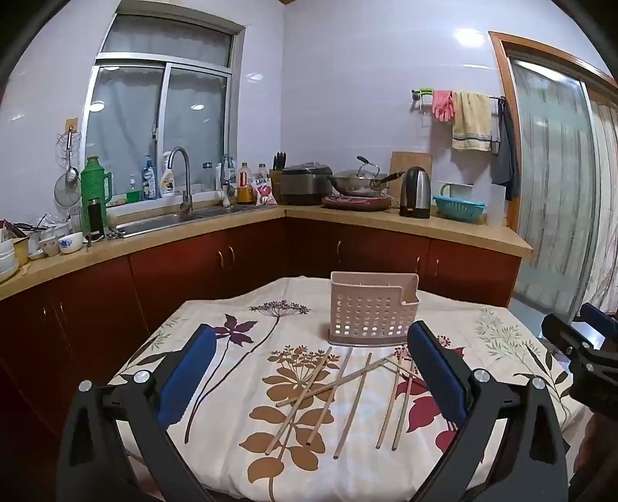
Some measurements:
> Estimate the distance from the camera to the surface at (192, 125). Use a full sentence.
The surface at (192, 125) has a depth from the camera of 52.3 in.
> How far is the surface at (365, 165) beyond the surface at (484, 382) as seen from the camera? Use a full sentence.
From the camera, the surface at (365, 165) is more distant than the surface at (484, 382) by 39.8 in.
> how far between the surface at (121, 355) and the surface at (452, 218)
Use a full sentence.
The estimated distance from the surface at (452, 218) to the surface at (121, 355) is 61.0 in.
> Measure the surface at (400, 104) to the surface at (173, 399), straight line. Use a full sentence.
From the surface at (400, 104) to the surface at (173, 399) it is 63.7 in.
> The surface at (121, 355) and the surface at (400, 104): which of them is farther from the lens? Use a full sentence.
Out of the surface at (121, 355) and the surface at (400, 104), the one further from the camera is the surface at (400, 104).
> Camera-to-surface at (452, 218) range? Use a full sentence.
The distance from the camera to the surface at (452, 218) is 39.5 in.
